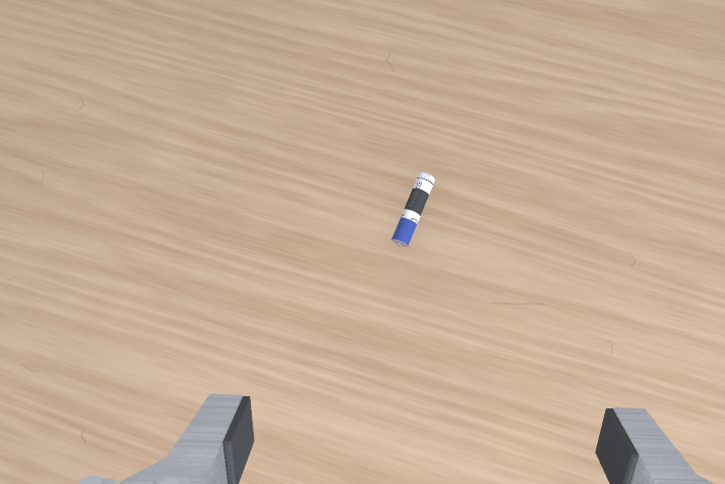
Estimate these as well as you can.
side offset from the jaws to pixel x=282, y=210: Left by 7.9 centimeters.
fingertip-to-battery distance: 16.9 centimeters.
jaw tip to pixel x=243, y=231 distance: 20.2 centimeters.
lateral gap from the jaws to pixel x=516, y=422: Right by 5.5 centimeters.
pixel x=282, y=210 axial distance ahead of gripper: 18.1 centimeters.
